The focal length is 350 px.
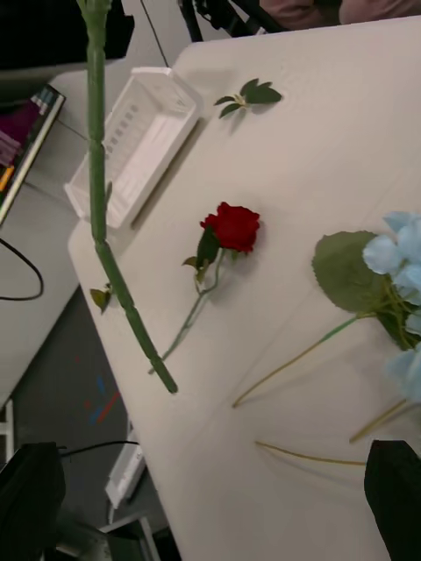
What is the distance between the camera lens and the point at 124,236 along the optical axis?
839mm

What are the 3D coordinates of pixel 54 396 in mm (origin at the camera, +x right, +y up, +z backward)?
(-1074, -818, -2433)

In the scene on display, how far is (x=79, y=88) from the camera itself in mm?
2030

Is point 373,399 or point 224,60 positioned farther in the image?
point 224,60

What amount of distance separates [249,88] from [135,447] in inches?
59.65

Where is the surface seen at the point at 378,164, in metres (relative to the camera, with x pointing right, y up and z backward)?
(0.210, 0.143, -0.416)

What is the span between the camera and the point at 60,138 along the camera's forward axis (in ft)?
6.935

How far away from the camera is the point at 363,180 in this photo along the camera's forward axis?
1.389ft

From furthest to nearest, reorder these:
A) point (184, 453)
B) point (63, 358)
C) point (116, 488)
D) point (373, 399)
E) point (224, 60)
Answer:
point (63, 358) → point (116, 488) → point (224, 60) → point (184, 453) → point (373, 399)

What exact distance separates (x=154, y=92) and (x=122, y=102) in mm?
89

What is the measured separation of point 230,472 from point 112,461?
1587mm

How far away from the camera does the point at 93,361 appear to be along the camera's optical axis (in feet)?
7.334

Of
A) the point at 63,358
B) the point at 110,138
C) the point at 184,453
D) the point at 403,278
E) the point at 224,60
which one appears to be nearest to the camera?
the point at 403,278

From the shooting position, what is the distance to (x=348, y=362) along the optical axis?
1.172 ft

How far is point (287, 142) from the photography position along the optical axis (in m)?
0.548

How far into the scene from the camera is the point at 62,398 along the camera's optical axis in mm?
2343

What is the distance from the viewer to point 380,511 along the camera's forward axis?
0.084 metres

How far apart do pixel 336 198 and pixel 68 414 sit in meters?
2.275

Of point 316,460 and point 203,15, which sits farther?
point 203,15

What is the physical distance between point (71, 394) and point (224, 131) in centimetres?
211.8

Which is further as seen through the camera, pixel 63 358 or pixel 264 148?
pixel 63 358

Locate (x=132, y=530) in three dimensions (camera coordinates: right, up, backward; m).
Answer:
(-0.148, -0.497, -0.680)

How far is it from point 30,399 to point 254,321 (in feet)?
9.226
